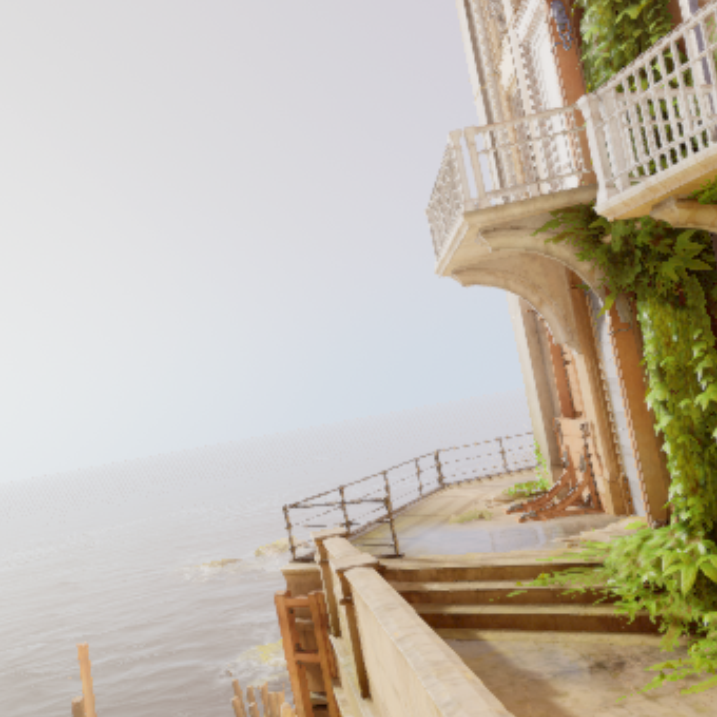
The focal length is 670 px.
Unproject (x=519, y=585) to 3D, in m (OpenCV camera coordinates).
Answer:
(1.98, 2.94, 8.91)

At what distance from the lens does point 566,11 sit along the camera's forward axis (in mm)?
9961

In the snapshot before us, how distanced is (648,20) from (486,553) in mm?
7119

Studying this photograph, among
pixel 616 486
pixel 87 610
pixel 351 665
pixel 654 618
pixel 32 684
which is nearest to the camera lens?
pixel 654 618

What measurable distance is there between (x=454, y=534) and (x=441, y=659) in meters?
7.62

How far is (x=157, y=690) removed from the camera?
29.8 metres

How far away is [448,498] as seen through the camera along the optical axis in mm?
16627

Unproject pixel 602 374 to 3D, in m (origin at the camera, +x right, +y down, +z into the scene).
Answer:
(3.80, 0.33, 11.78)

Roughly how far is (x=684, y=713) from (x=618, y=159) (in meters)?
5.18

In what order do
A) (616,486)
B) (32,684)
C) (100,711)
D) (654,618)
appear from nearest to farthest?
(654,618), (616,486), (100,711), (32,684)

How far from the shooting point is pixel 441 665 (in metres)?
4.57

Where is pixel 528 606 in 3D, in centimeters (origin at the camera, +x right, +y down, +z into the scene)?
(205, 315, 876)

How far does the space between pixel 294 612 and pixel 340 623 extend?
59.5 inches

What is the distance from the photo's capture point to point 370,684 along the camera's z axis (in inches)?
302

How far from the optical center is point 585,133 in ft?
32.2

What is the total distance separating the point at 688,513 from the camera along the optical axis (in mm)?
8659

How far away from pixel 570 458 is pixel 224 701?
21582 mm

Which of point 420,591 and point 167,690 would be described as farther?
point 167,690

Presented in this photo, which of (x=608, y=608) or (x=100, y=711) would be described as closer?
(x=608, y=608)

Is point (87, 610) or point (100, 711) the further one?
point (87, 610)

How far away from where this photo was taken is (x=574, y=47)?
9.92 meters

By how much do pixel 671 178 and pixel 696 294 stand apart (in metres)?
2.46

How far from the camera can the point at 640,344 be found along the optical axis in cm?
947
